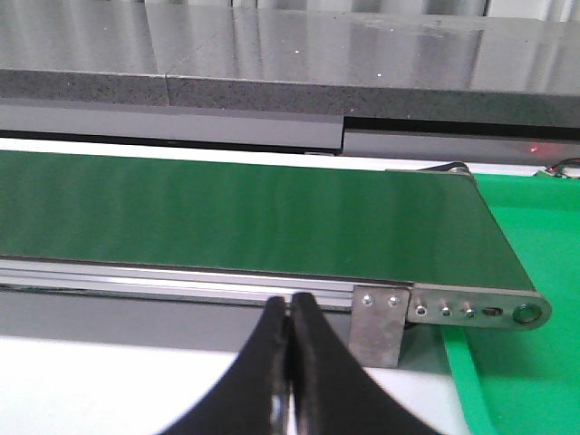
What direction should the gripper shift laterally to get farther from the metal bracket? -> left
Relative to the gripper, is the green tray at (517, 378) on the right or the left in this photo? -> right
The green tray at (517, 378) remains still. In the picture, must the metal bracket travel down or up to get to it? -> down
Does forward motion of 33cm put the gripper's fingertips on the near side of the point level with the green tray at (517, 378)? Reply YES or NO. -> NO
